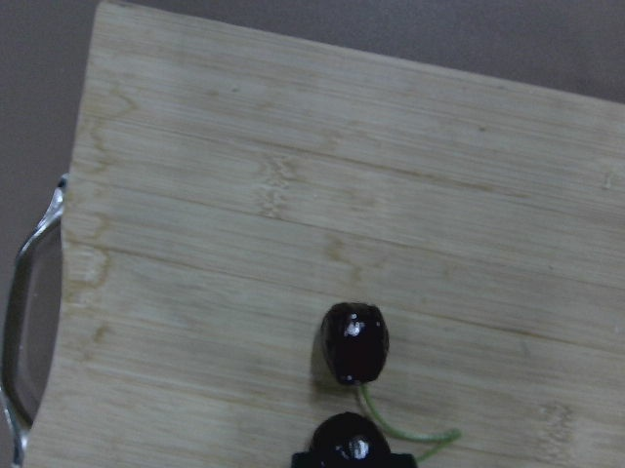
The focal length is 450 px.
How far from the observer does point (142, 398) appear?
0.16 m

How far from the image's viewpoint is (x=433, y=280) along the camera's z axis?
162 millimetres

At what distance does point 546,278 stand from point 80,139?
0.567 feet

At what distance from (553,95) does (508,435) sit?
123mm

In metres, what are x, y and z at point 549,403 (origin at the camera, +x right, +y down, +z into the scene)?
(0.086, 0.062, 0.164)

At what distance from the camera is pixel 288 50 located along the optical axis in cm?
15.8

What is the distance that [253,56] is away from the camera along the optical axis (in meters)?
0.16

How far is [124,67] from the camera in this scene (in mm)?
159

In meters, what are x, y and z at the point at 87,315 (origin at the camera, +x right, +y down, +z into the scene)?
(-0.082, 0.030, 0.163)

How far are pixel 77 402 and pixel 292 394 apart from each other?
7.9 centimetres

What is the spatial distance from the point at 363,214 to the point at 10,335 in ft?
0.47

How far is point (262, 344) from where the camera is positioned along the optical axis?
0.535 feet

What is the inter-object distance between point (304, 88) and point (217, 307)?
0.08 m

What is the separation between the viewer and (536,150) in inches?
6.26

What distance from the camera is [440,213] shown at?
0.16 m

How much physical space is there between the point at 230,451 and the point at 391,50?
15.9 cm

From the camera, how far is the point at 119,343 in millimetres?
163

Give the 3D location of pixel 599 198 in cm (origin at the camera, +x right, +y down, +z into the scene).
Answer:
(10.1, -1.2, 15.9)
